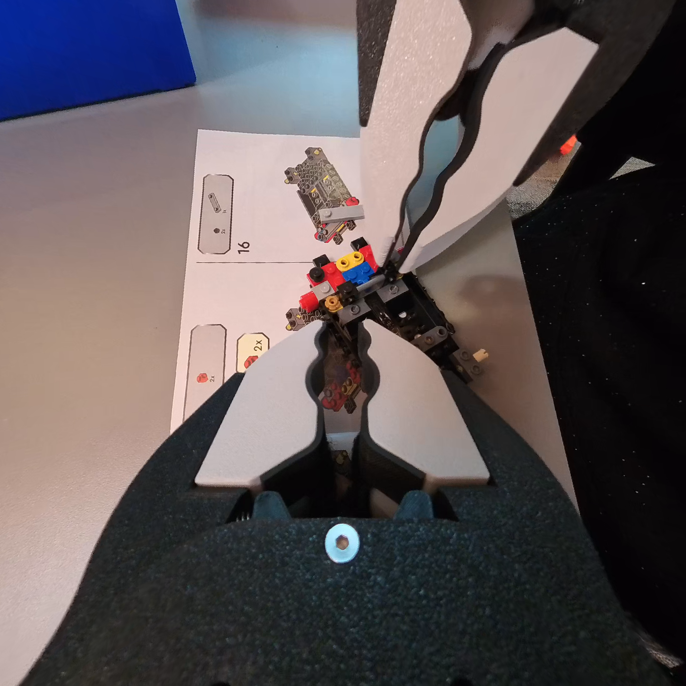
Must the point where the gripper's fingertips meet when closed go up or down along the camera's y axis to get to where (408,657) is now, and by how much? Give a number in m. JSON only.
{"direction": "down", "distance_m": 0.050}

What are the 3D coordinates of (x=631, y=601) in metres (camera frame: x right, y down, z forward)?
(0.169, 0.152, 0.169)

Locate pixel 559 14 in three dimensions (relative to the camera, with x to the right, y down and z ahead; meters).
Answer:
(0.068, -0.103, 0.090)

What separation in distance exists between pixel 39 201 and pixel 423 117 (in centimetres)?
20.7

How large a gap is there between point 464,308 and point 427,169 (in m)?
0.103

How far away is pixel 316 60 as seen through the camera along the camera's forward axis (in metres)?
0.215

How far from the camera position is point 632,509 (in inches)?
6.22

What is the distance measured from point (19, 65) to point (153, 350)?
0.175 metres

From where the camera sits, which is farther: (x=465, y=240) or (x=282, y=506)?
(x=465, y=240)

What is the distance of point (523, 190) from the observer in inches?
44.04

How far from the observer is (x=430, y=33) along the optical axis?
0.298ft

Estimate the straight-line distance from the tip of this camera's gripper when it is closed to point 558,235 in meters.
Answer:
0.204

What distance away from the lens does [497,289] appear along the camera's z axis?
6.76 inches

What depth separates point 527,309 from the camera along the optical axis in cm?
17.0

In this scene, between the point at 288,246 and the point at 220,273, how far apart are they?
0.041 meters

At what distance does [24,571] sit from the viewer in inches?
4.45

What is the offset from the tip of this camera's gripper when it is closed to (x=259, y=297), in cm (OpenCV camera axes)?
(-4.5, -1.6, 1.1)

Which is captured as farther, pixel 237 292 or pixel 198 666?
pixel 237 292

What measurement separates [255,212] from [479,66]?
0.124 m

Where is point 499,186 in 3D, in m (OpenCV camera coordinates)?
(0.061, -0.061, 0.111)

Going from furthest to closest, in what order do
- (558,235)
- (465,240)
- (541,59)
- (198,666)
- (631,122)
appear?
(631,122) → (558,235) → (465,240) → (541,59) → (198,666)

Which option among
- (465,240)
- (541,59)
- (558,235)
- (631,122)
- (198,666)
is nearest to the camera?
(198,666)

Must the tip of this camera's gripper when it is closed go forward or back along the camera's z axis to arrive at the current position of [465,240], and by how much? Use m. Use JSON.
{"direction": "forward", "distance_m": 0.036}

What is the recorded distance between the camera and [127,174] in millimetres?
171

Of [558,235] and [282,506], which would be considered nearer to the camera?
[282,506]

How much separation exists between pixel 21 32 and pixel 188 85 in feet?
0.257

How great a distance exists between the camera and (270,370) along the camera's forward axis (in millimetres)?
97
